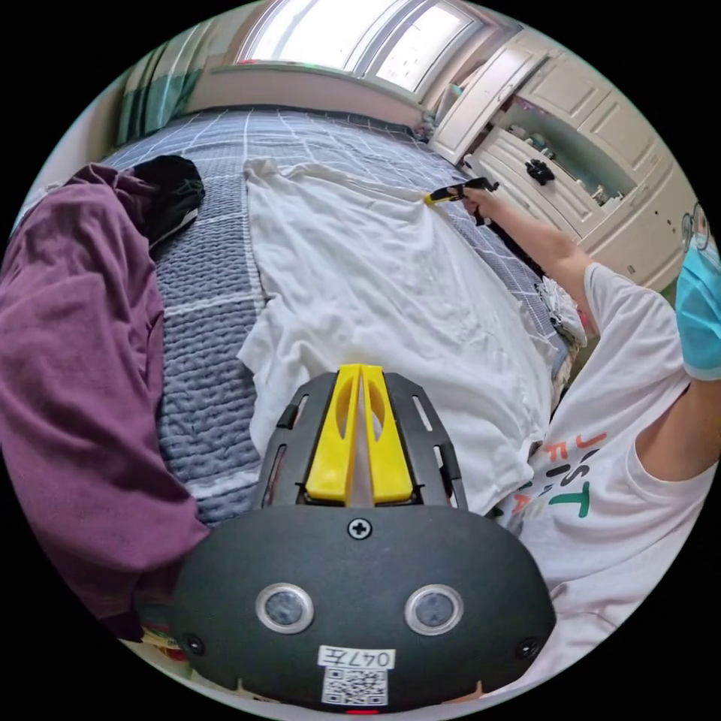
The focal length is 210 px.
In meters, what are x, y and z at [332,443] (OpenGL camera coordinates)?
(-0.013, -0.029, -0.077)

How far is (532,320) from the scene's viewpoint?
1.826 ft

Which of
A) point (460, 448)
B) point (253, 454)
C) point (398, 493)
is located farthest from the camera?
point (460, 448)

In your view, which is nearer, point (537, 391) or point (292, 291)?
point (292, 291)

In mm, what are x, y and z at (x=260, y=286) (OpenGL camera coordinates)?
(-122, 93, -221)

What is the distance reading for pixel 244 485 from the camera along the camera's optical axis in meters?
0.142

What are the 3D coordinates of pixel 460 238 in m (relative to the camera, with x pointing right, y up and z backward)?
(0.301, 0.403, -0.556)

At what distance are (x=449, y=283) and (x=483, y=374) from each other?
194mm

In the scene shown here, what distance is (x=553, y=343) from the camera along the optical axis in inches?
23.43

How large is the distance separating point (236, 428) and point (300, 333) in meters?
0.105

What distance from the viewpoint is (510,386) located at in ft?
1.083

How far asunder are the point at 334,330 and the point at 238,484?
170mm

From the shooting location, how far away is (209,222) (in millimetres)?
222

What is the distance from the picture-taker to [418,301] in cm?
31.5

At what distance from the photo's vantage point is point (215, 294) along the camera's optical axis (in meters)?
0.193

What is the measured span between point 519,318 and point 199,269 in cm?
72.0

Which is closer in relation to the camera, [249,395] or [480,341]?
[249,395]

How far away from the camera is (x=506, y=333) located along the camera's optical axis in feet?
1.363

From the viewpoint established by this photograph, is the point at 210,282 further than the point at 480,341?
No

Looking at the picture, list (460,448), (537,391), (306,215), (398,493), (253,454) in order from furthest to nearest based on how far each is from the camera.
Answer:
1. (537,391)
2. (306,215)
3. (460,448)
4. (253,454)
5. (398,493)

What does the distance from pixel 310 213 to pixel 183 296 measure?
0.253 m

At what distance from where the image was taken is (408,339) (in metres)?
0.262

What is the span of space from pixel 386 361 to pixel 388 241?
10.48 inches
